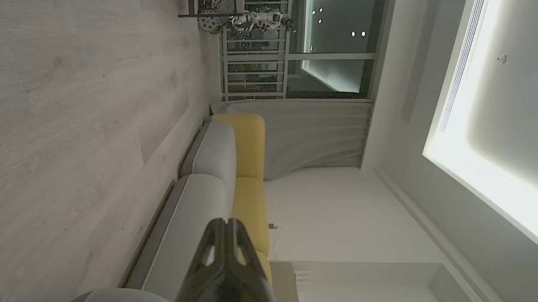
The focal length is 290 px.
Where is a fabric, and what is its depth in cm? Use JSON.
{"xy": [316, 128], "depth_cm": 392.0}
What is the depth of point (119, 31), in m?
1.139
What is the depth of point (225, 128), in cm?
279.8
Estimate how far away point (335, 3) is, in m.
3.644
